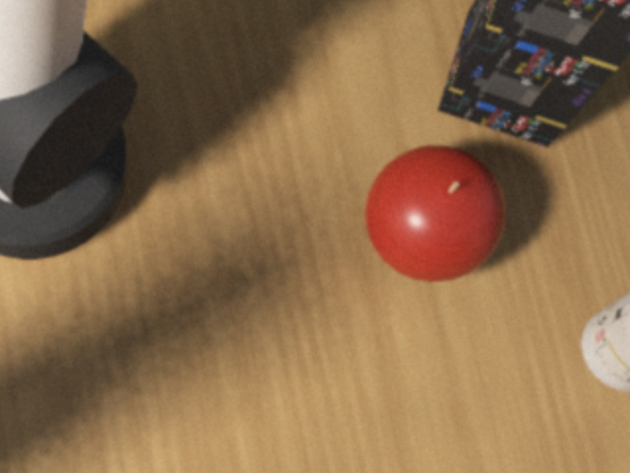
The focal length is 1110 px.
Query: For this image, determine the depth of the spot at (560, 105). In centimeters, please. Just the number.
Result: 67.6
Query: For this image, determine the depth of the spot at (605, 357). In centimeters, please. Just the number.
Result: 66.0
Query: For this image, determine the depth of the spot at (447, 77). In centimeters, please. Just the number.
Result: 72.9
